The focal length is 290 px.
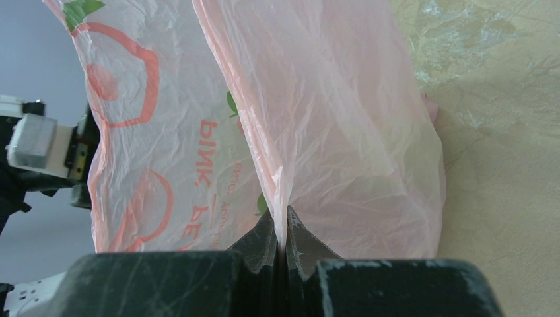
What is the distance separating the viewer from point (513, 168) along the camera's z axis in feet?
0.761

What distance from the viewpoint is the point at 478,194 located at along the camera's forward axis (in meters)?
0.250

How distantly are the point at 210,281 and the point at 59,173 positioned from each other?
348mm

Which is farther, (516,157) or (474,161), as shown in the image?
(474,161)

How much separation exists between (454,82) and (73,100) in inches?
28.92

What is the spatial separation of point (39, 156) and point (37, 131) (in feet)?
0.078

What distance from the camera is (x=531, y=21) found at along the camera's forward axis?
9.18 inches

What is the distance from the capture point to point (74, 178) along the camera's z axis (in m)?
0.306

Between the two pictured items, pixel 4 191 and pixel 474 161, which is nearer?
pixel 474 161

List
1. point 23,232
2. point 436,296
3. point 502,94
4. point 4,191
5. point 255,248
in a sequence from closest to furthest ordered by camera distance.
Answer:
point 436,296, point 255,248, point 502,94, point 4,191, point 23,232

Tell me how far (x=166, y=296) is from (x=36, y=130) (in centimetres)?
32.7

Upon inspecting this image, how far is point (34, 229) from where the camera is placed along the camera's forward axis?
67.2cm

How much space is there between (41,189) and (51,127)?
12.5cm

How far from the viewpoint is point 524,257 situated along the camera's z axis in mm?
221

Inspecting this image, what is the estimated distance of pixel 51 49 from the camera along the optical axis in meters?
0.585

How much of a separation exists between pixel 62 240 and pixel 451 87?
0.888 meters

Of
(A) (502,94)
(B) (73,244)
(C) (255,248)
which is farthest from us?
(B) (73,244)

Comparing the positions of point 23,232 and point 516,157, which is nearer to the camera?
point 516,157

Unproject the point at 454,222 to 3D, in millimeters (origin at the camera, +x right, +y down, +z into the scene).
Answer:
(156, 56, 262)

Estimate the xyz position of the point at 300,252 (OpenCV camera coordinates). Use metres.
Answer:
(0.004, 0.026, 0.083)

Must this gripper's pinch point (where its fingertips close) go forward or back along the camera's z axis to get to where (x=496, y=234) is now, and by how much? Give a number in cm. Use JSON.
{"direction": "forward", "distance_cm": 8.8}

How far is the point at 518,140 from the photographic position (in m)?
0.231

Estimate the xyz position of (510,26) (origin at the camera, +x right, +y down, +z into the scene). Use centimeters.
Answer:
(19.4, -11.7, 24.4)

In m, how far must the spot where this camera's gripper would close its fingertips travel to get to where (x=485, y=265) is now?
0.204

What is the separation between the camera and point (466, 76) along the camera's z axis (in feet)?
0.877

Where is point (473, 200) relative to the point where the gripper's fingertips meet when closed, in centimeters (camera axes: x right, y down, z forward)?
(16.9, 0.8, 10.4)

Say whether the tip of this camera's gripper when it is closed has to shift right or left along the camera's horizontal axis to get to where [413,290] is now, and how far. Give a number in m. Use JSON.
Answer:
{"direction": "right", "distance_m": 0.016}
